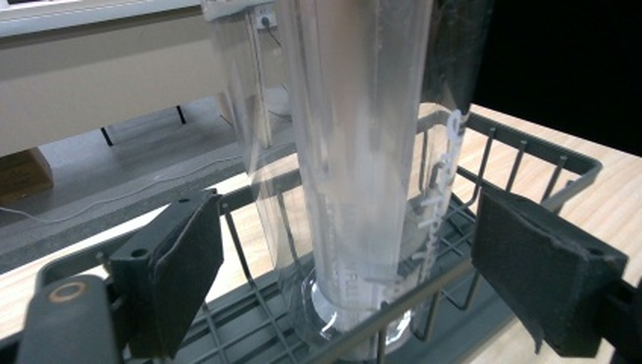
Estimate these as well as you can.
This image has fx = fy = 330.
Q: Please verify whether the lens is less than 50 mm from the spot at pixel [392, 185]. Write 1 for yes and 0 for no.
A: 0
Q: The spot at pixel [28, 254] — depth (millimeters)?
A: 1218 mm
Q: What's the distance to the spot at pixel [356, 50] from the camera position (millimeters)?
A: 70 mm
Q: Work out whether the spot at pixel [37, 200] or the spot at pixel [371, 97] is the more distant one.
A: The spot at pixel [37, 200]
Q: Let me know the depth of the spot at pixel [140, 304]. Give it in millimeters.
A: 65 mm
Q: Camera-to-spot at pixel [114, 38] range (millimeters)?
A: 1179 mm
